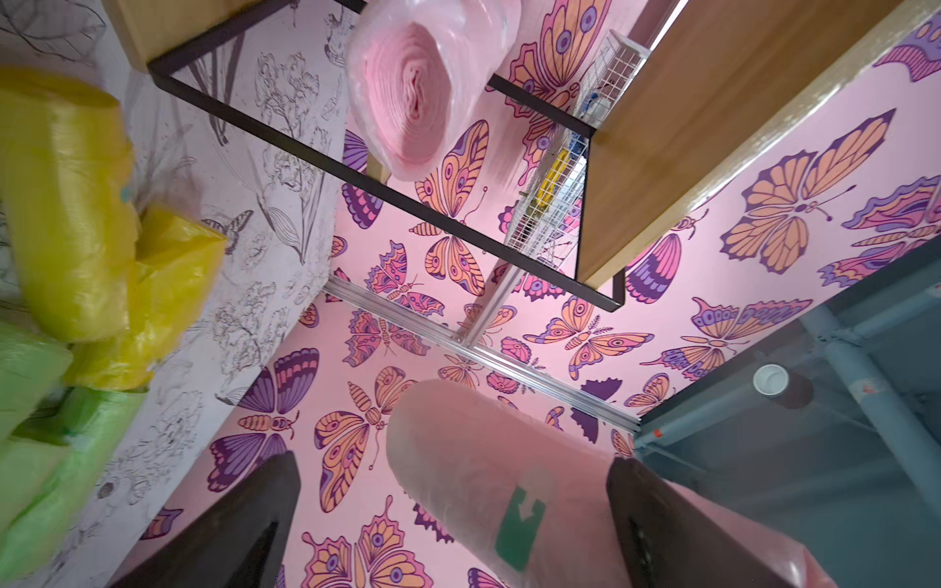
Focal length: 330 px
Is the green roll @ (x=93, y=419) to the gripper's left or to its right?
I'd say left.

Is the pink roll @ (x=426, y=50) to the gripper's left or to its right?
I'd say left.

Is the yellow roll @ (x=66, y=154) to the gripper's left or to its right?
I'd say left.

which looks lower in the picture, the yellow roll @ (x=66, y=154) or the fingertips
In the picture, the fingertips appear lower than the yellow roll @ (x=66, y=154).

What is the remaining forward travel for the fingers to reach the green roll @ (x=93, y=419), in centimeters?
Still 12.1 cm.

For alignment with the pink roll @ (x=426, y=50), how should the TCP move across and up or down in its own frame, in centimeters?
To line the gripper up with the pink roll @ (x=426, y=50) in its own frame, it should move 1.0 cm left and 10.7 cm up.

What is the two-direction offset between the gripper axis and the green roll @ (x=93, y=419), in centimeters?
Move the gripper 27.9 cm left and 11.1 cm down.

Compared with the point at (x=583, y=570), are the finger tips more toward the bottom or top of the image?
The finger tips are closer to the top edge than the point at (x=583, y=570).

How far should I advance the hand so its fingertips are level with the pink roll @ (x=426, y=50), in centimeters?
It's 8.3 cm.

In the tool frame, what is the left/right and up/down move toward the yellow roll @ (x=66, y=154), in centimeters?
Shift 19.5 cm left and 7.0 cm up.

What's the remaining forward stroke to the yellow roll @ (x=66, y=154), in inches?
The yellow roll @ (x=66, y=154): 4.5 in.

